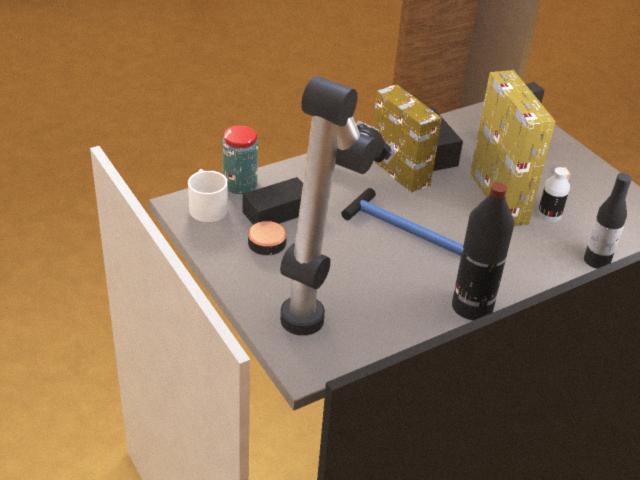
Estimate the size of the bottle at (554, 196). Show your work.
True size ≈ 13.4 cm
Edges: (547, 221), (562, 168)
Size in pixels = √((562 − 547)² + (221 − 168)²) = 55 px
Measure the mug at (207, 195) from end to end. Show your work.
True size ≈ 11.9 cm
Edges: (207, 171), (207, 221)
Size in pixels = 221 − 171 = 50 px
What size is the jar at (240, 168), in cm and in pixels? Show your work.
True size ≈ 15.7 cm
Edges: (240, 126), (240, 193)
Size in pixels = 193 − 126 = 67 px
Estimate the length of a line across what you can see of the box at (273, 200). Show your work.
True size ≈ 9.1 cm
Edges: (269, 185), (280, 222)
Size in pixels = √((280 − 269)² + (222 − 185)²) = 39 px
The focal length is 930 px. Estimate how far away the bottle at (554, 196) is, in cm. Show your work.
Distance from the camera = focal length × true size / size in pixels = 930 × 13.4 / 55 = 226.6 cm
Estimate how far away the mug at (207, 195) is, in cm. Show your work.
Distance from the camera = focal length × true size / size in pixels = 930 × 11.9 / 50 = 221.3 cm
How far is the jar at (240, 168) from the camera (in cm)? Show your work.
Distance from the camera = focal length × true size / size in pixels = 930 × 15.7 / 67 = 217.9 cm
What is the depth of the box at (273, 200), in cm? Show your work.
Distance from the camera = focal length × true size / size in pixels = 930 × 9.1 / 39 = 217.0 cm
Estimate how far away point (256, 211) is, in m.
2.08
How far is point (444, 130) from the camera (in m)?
2.33
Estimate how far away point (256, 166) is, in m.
2.18
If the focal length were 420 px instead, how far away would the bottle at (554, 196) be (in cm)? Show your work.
Distance from the camera = focal length × true size / size in pixels = 420 × 13.4 / 55 = 102.3 cm
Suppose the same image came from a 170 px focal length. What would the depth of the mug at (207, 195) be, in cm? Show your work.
Distance from the camera = focal length × true size / size in pixels = 170 × 11.9 / 50 = 40.5 cm
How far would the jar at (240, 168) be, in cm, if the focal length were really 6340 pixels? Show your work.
Distance from the camera = focal length × true size / size in pixels = 6340 × 15.7 / 67 = 1485.6 cm
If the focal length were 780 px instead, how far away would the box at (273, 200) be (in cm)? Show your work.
Distance from the camera = focal length × true size / size in pixels = 780 × 9.1 / 39 = 182.0 cm
